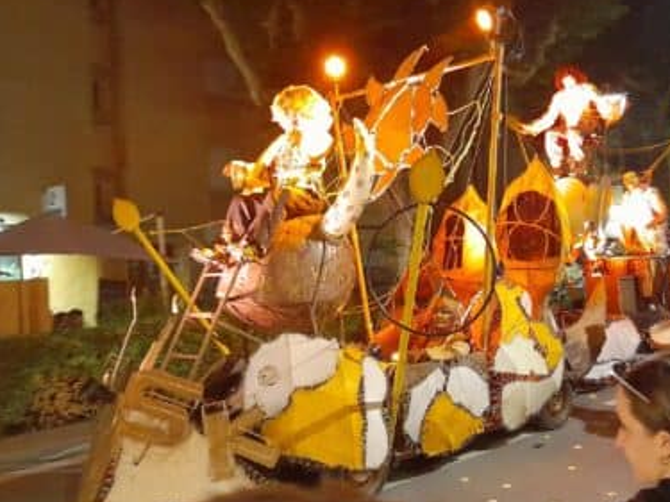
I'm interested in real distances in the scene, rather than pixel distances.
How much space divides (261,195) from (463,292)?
10.6 ft

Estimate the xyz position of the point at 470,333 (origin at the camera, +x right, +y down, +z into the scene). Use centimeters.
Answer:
(125, 75, 909)

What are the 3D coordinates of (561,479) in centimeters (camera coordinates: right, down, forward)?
(186, 187, 811)

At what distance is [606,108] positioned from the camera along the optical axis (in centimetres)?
1160

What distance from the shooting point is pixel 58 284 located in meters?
21.6

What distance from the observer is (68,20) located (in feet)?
72.2

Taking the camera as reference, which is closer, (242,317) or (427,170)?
(427,170)

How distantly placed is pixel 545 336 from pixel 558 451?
1066 mm

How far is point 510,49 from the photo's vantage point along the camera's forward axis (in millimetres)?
9284

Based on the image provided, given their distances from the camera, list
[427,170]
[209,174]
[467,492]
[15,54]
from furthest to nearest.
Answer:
[209,174]
[15,54]
[467,492]
[427,170]

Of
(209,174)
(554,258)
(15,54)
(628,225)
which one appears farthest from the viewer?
(209,174)

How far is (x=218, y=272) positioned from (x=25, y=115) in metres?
14.6

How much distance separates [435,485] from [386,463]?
891mm

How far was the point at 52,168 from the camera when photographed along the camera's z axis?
21733 mm

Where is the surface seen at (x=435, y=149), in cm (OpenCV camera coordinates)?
(84, -85, 825)

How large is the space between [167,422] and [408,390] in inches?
78.5

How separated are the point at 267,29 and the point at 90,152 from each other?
573cm

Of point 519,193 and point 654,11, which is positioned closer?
point 519,193

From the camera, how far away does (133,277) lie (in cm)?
2154

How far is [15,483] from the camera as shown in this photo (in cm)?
889

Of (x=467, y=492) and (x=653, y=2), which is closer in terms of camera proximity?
(x=467, y=492)

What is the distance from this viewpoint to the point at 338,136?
840 cm

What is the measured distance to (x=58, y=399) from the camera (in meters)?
10.8
